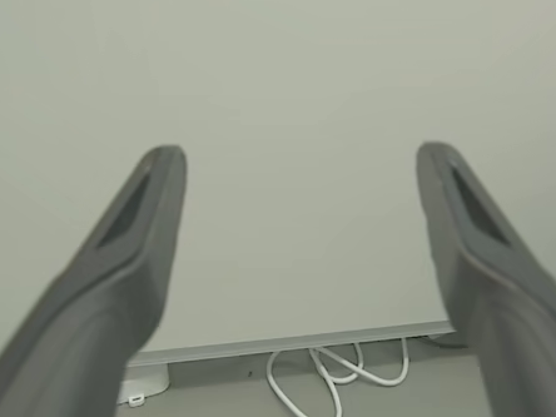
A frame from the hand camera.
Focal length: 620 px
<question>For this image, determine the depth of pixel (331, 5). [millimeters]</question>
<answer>630 millimeters</answer>
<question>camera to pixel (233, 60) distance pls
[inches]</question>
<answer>25.5 inches</answer>
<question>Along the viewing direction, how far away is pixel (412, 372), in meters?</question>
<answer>0.873 meters</answer>
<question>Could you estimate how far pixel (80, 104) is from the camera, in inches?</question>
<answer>25.8 inches</answer>
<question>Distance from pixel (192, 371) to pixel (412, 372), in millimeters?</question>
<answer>304 millimeters</answer>
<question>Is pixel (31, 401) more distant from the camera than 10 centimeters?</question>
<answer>No</answer>
